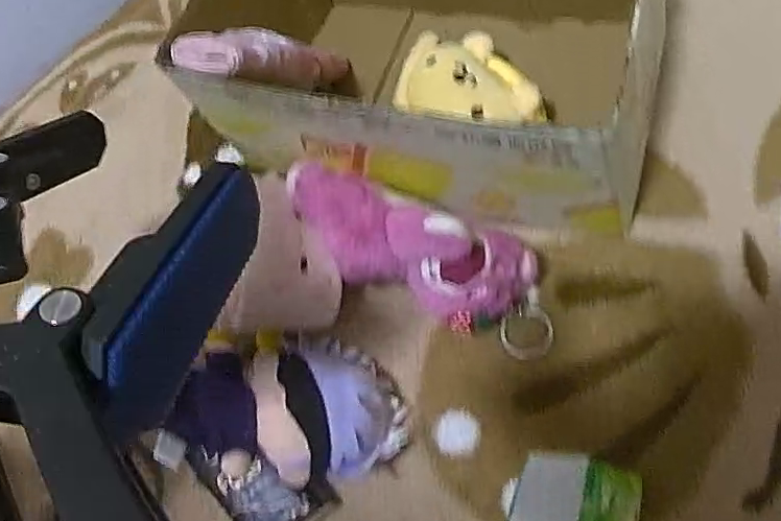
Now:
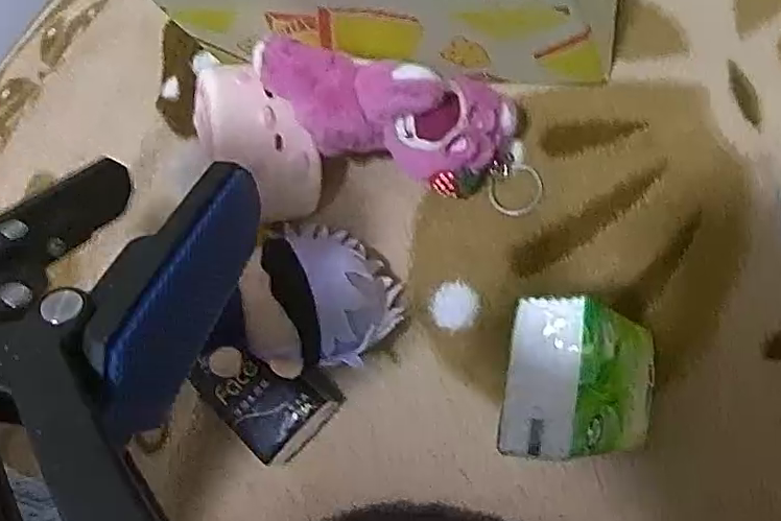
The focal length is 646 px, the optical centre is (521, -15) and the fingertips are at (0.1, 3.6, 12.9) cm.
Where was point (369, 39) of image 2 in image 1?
[401, 175]
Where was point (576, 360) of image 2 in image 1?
[574, 513]
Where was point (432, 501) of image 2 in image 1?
out of view
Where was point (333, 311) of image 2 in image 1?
[344, 431]
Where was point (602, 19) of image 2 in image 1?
[629, 182]
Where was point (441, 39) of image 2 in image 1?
[472, 185]
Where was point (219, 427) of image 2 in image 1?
[218, 512]
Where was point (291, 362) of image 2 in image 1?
[299, 471]
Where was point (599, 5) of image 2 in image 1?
[628, 170]
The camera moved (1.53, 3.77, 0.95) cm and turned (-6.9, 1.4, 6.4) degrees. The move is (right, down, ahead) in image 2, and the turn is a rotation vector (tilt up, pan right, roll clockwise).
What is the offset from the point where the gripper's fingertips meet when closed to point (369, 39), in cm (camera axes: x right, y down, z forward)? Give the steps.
Match in image 1: (401, 175)
Lens distortion: too large to triangulate
Depth ~ 30.8 cm
Right of the camera ~ -7.4 cm
Down from the camera ~ 2.6 cm
From the fingertips = (right, down, depth) - fingertips = (-7.4, 2.6, 30.8) - (0.1, 3.6, 12.9) = (-7.5, -1.0, 17.9) cm
Is that point where the fingertips would close? no
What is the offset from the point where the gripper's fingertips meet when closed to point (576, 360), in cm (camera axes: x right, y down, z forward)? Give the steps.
Match in image 1: (574, 513)
Lens distortion: too large to triangulate
Depth ~ 17.0 cm
Right of the camera ~ 1.6 cm
Down from the camera ~ 11.3 cm
From the fingertips = (right, down, depth) - fingertips = (1.6, 11.3, 17.0) - (0.1, 3.6, 12.9) = (1.5, 7.7, 4.1) cm
Is that point where the fingertips would close? no
